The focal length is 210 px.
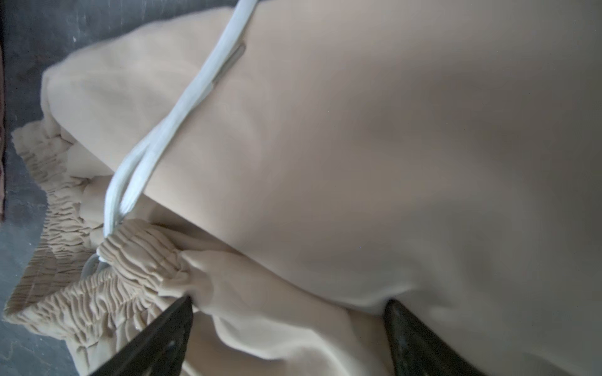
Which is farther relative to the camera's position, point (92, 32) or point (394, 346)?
point (92, 32)

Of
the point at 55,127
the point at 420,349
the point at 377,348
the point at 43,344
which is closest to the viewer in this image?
the point at 420,349

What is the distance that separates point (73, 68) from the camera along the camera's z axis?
13.9cm

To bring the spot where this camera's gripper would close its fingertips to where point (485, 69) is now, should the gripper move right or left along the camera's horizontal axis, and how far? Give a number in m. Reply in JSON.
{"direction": "right", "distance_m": 0.082}

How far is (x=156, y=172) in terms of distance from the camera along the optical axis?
0.353ft

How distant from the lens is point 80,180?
153 mm

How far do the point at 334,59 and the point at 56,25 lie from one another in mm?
210

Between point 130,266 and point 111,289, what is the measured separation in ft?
0.110

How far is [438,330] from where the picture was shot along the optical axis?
0.102 metres

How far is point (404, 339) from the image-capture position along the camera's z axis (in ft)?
0.253

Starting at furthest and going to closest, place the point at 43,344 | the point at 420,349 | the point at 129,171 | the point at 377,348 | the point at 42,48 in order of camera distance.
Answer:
the point at 43,344 → the point at 42,48 → the point at 129,171 → the point at 377,348 → the point at 420,349

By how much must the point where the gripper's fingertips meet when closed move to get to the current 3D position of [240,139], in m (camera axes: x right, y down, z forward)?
(-0.023, -0.072, 0.007)

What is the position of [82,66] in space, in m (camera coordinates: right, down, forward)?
(-0.134, -0.074, 0.137)

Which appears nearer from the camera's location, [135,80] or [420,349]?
[420,349]

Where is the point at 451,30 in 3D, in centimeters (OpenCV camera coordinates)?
(6.7, -6.1, 8.7)

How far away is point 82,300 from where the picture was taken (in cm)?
13.0

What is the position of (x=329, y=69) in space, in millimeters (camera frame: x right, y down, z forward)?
(18, -50, 95)

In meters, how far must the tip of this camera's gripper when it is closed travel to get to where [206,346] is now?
0.041

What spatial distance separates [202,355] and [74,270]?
131 mm

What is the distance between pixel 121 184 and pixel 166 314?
70 millimetres

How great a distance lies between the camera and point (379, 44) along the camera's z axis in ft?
0.304

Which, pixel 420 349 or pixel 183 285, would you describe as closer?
pixel 420 349

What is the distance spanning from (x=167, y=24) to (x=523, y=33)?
0.539ft

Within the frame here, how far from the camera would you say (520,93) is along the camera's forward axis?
0.279 ft

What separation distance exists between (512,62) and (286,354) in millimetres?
146

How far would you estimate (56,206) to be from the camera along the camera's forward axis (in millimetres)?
153

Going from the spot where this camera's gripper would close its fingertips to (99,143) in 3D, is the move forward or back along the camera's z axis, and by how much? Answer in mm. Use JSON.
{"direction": "forward", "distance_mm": 27}
